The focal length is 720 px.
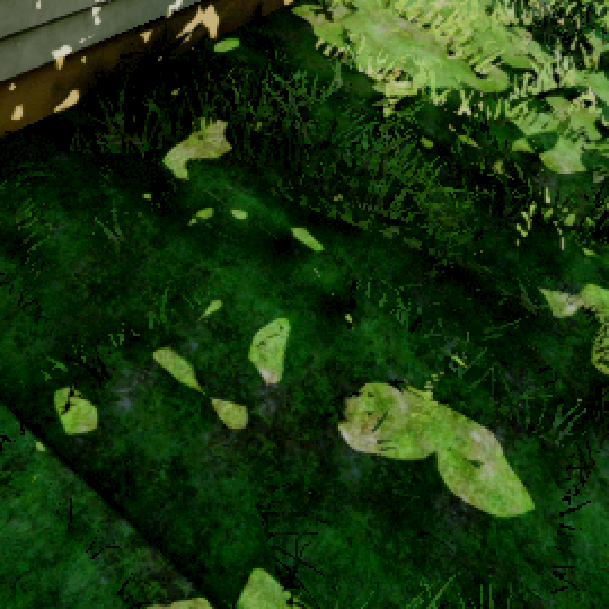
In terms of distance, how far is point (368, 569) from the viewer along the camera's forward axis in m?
2.80

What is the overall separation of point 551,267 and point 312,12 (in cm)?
281

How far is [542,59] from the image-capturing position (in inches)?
220

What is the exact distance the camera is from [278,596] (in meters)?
2.63

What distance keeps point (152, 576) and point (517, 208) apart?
303cm

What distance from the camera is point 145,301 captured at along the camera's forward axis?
3.25 metres

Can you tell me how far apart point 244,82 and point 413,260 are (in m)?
1.57

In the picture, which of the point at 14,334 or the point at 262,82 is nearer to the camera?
the point at 14,334

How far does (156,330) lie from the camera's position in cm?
317

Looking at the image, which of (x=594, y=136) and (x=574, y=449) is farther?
(x=594, y=136)

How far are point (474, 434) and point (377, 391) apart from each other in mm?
445

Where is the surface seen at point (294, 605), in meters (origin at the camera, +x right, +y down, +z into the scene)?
(-0.05, 0.96, 2.52)

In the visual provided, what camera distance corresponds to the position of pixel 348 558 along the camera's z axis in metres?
2.80

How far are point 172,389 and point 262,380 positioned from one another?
40 cm

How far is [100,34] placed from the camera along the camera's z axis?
3.77m

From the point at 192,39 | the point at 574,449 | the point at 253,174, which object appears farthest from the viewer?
the point at 192,39

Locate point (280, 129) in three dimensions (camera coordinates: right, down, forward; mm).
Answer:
(-158, -1104, 4408)

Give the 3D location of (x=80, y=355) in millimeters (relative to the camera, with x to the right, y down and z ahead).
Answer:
(-931, 198, 2929)

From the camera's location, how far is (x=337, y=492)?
9.68 feet

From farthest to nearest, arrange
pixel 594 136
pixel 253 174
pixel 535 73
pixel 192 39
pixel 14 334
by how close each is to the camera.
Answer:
pixel 535 73, pixel 594 136, pixel 192 39, pixel 253 174, pixel 14 334

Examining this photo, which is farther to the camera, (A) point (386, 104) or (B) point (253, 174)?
(A) point (386, 104)

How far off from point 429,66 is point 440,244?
203 cm

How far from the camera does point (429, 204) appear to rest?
4.12 m
